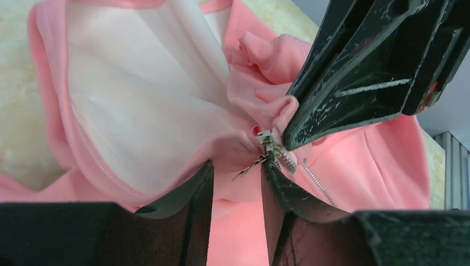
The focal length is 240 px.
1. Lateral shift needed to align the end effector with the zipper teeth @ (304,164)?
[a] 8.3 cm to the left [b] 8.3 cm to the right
[b]
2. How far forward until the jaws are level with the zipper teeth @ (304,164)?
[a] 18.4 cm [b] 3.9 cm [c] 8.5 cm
[c]
